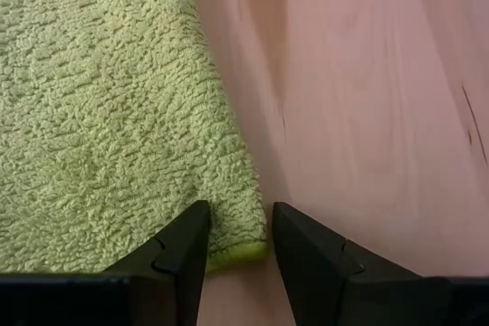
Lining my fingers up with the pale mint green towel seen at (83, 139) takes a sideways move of 6.1 centimeters to the left.
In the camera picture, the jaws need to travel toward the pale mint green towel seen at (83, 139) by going up.
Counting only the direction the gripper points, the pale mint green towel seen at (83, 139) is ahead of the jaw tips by 1.0 centimeters.
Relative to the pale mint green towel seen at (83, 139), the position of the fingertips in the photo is lower.
